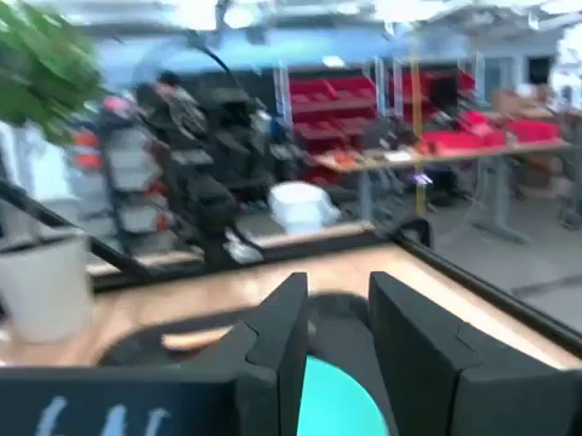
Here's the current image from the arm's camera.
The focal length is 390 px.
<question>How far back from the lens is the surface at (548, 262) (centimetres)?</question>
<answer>The surface at (548, 262) sits about 249.8cm away.</answer>
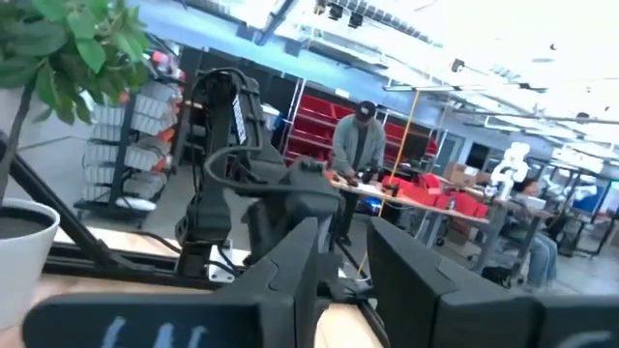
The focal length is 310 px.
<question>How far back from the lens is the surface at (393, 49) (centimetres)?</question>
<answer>The surface at (393, 49) sits about 469.2cm away.</answer>
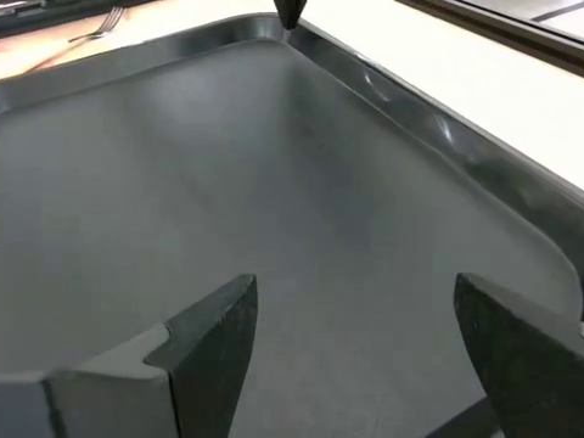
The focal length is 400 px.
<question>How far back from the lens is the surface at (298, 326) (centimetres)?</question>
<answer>The surface at (298, 326) sits about 18.2cm away.</answer>
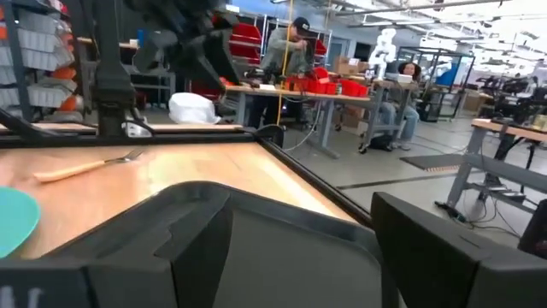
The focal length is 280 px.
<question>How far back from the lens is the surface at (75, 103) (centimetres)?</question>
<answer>The surface at (75, 103) sits about 274.4cm away.</answer>
